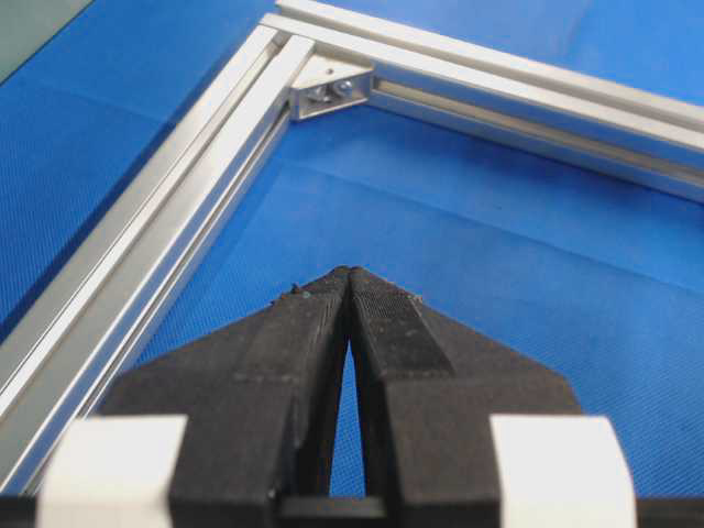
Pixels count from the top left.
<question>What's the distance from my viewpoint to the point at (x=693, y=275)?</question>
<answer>27.8 centimeters</answer>
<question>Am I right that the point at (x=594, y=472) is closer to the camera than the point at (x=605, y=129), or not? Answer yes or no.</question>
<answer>yes</answer>
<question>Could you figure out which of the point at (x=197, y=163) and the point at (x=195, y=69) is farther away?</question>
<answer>the point at (x=195, y=69)</answer>
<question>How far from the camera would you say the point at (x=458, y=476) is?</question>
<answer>6.3 centimeters</answer>
